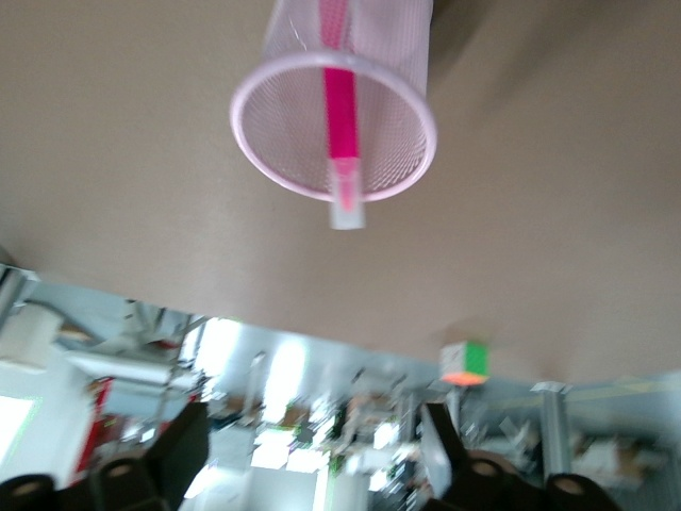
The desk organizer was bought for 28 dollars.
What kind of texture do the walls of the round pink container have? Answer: They have a fine mesh texture full of tiny holes.
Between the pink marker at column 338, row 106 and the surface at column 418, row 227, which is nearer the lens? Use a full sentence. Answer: Between the surface at column 418, row 227 and the pink marker at column 338, row 106, the one that comes first in depth is the pink marker at column 338, row 106.
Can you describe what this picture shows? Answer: An upside-down-looking view shows a pink container with a bright pink stick-like item in it and a small colorful cube on a plain tan surface, with gripper fingers at the edge and a blurry, cluttered room behind.
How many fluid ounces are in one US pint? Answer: 16 fluid ounces
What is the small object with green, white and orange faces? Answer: It looks like a small multicolored cube, similar to a puzzle cube.
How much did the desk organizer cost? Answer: The desk organizer cost 28 dollars.
